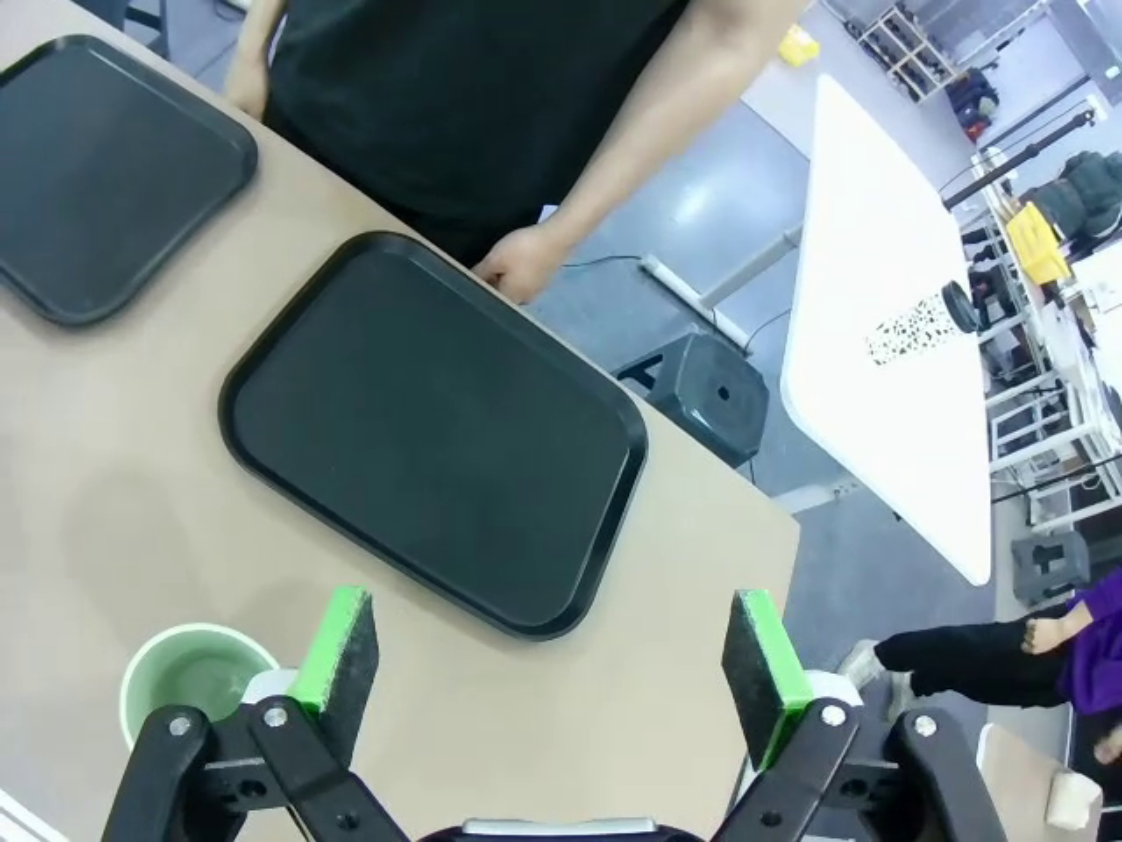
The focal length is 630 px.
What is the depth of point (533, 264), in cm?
64.2
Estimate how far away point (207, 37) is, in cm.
147.6
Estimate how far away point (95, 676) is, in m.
0.331
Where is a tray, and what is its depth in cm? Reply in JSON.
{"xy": [411, 411], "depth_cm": 51.0}
